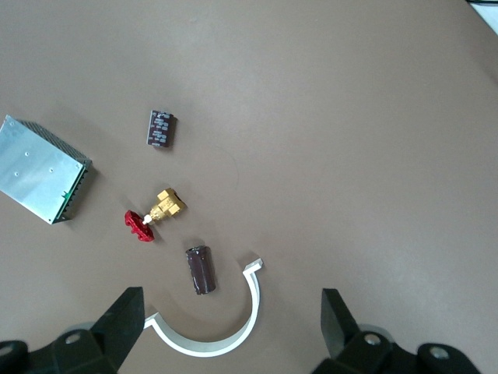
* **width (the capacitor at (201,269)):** 3.0 centimeters.
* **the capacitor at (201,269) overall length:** 6.5 centimeters.
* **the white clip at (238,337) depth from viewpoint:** 41.6 centimeters.
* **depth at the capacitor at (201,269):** 41.0 centimeters.
